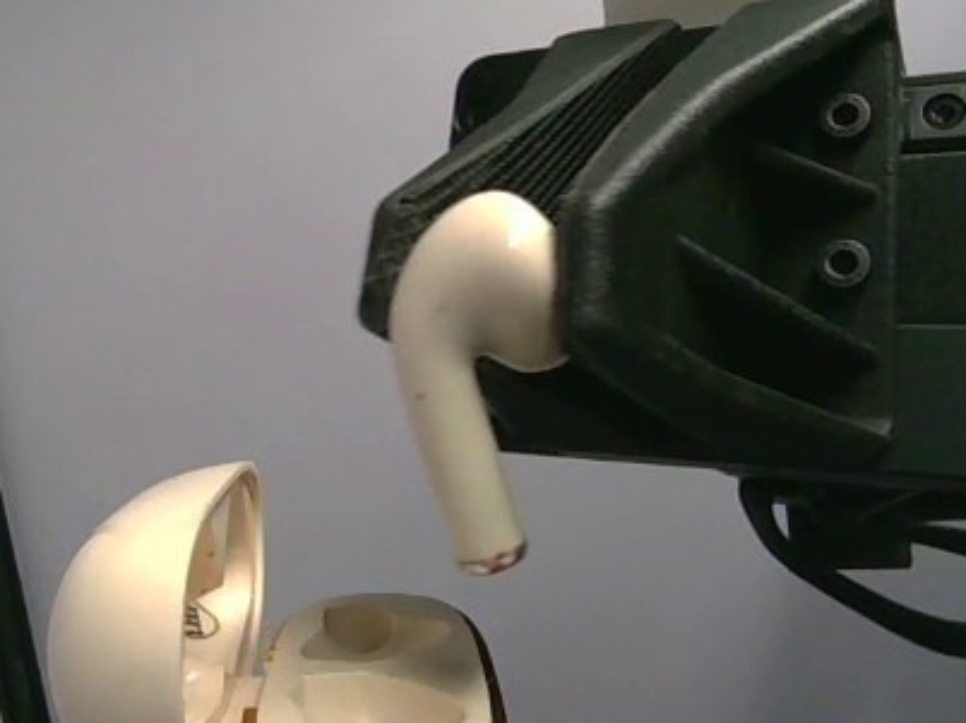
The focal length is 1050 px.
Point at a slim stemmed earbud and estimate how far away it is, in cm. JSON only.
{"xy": [452, 469], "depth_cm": 8.7}
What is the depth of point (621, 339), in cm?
8.9
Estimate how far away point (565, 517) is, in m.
0.732
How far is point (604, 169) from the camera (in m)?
0.095
